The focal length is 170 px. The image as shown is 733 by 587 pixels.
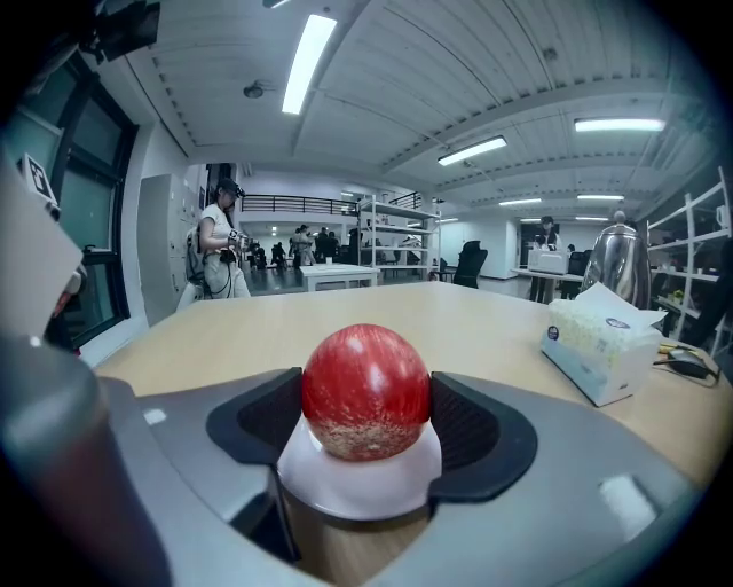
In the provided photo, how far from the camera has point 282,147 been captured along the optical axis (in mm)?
2301

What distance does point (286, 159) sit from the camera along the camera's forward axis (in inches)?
95.74

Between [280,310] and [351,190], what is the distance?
8.026 m

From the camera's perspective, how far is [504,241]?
4405 millimetres

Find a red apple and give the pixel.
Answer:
(367, 391)

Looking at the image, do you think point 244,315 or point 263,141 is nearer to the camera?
point 244,315

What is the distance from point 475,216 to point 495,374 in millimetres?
6205

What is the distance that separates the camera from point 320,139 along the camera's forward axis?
226.5 centimetres

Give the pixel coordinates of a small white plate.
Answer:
(361, 487)

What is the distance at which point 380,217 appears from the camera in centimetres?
319.9

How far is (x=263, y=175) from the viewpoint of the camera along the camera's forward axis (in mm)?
5758

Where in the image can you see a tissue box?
[601,338]

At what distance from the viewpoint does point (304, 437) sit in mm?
94

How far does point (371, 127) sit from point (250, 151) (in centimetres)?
201.2

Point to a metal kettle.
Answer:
(619, 260)

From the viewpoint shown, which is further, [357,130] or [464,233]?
[464,233]

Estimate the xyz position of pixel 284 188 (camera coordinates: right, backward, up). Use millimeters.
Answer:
(-3551, -6289, 4182)

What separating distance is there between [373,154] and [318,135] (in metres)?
1.093

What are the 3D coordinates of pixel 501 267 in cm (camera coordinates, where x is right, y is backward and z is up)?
(416.2, -464.9, 62.9)

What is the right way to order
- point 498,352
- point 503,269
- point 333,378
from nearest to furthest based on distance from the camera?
1. point 333,378
2. point 498,352
3. point 503,269

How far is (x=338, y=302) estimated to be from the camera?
0.467m
